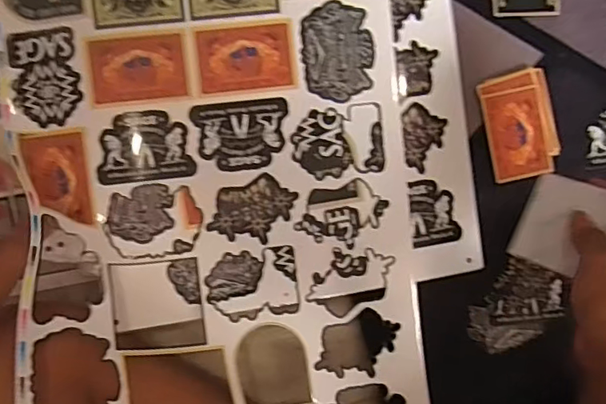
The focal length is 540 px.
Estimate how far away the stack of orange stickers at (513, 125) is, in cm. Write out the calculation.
Edges: (509, 72), (531, 177)
Real span: about 9.9 cm
Span in the image = sqrt((531 - 509)^2 + (177 - 72)^2) = 107 px
Distance = focal length * real span / span in the image = 540 * 9.9 / 107 = 50.0 cm
